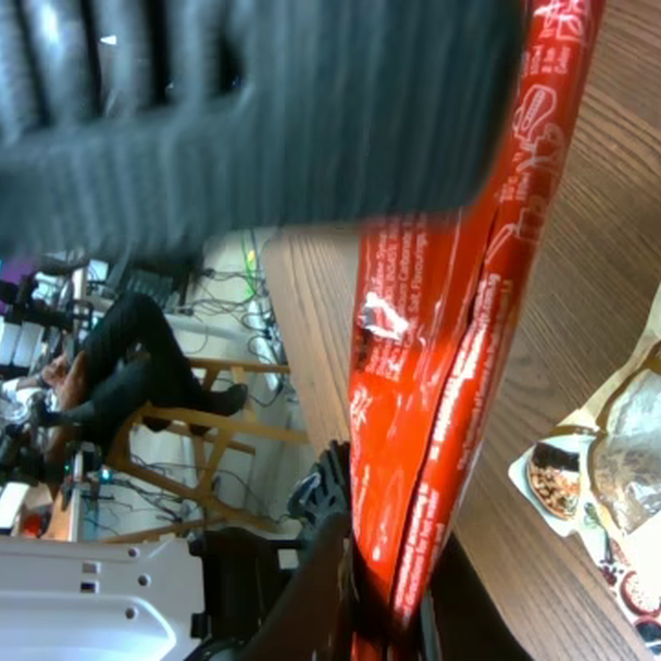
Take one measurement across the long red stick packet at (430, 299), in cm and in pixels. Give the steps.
Actual size: about 2.0 cm
Edges: (358, 278), (514, 325)
Size in pixels = sqrt((514 - 358)^2 + (325 - 278)^2) = 163 px
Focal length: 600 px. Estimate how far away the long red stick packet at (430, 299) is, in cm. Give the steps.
Distance from the camera = focal length * actual size / size in pixels = 600 * 2.0 / 163 = 7.4 cm
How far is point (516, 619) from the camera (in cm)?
36.7
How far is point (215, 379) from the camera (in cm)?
252.8
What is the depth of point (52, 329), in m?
2.452
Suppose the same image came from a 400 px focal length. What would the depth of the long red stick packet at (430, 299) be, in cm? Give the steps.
Distance from the camera = focal length * actual size / size in pixels = 400 * 2.0 / 163 = 4.9 cm
